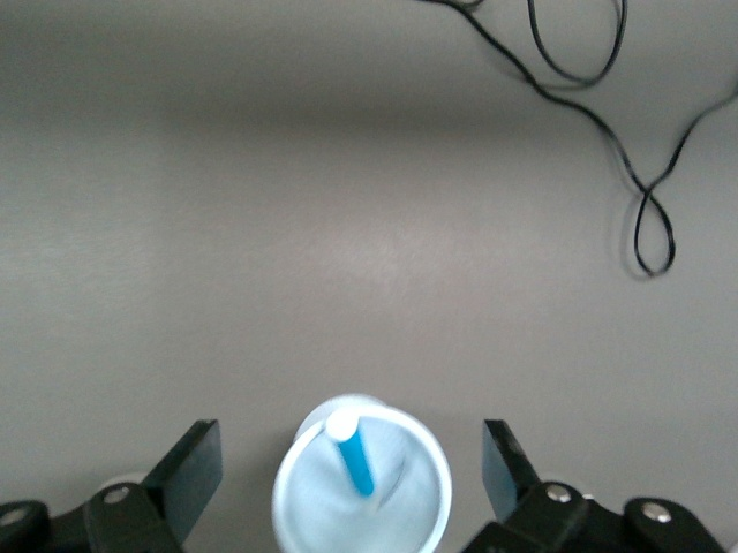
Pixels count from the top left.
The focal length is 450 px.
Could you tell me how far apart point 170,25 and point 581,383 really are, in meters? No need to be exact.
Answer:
Roughly 0.43 meters in a straight line.
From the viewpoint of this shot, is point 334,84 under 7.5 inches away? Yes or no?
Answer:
No.
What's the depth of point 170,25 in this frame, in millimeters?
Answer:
Depth: 347 millimeters.
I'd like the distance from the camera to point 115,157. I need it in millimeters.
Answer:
That's 327 millimeters.
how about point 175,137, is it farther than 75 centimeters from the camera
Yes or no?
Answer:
No.
